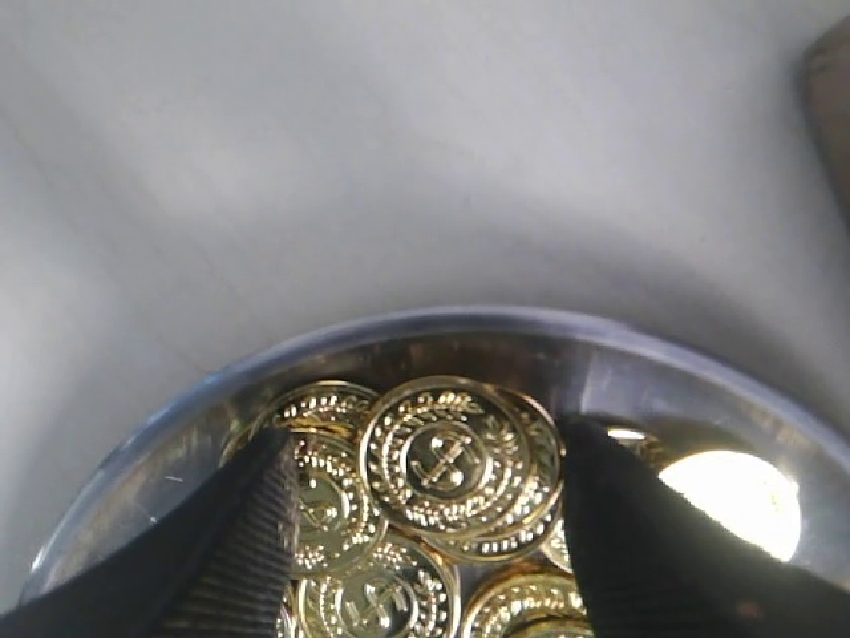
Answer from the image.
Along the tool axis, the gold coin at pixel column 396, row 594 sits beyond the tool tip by 0.8 centimetres.
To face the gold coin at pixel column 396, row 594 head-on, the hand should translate 0.7 centimetres to the left and 3.5 centimetres down.
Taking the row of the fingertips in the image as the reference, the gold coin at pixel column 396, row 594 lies below it.
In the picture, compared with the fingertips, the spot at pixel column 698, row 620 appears lower.
